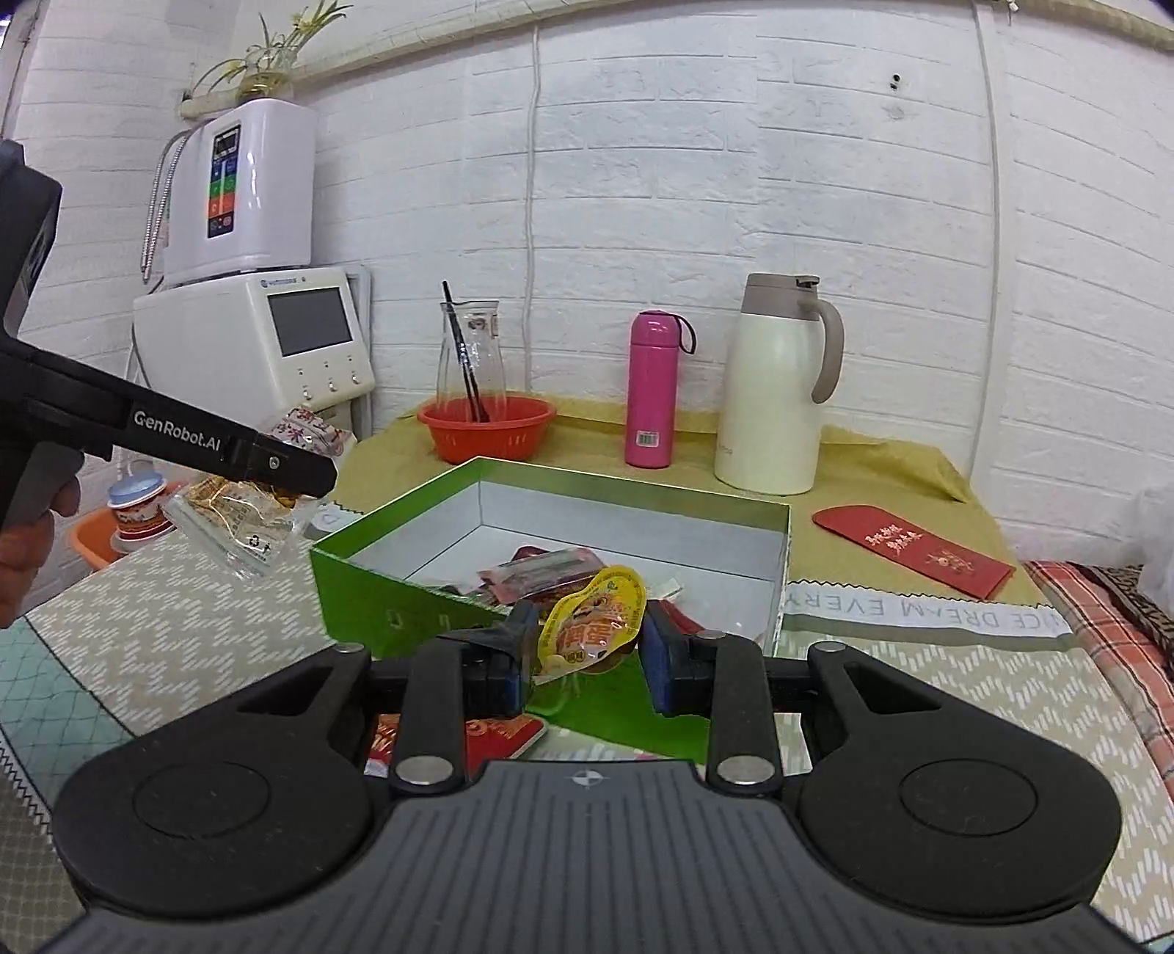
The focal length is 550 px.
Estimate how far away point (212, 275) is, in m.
0.67
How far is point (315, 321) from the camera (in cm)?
74.3
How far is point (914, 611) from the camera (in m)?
0.37
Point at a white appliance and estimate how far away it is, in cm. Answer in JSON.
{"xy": [784, 362], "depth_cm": 58.6}
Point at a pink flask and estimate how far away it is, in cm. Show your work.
Location: (658, 332)
Edges: (656, 467), (664, 312)
Apparent size = sqrt((664 - 656)^2 + (467 - 312)^2) = 155 px
Physical size ≈ 20.0 cm
Depth = focal length * physical size / apparent size = 550 * 20.0 / 155 = 71.0 cm
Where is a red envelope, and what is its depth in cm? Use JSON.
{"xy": [874, 528], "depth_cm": 51.9}
